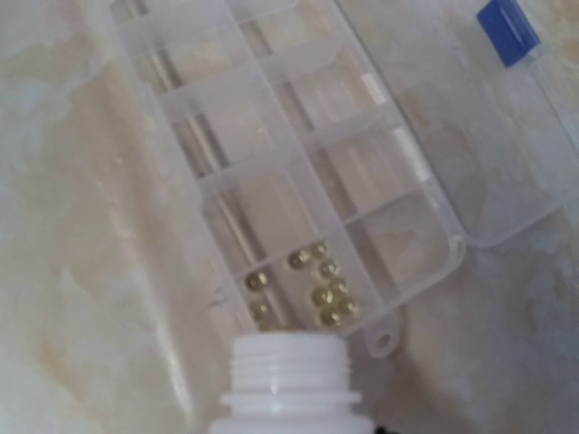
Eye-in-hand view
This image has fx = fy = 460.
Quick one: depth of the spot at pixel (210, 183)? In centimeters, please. 13.3 cm
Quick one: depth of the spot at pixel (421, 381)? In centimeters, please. 13.3 cm
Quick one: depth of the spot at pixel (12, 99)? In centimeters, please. 12.6 cm
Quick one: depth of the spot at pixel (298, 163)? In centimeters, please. 14.0 cm
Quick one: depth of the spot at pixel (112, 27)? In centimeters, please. 13.7 cm
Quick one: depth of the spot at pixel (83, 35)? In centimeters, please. 13.5 cm
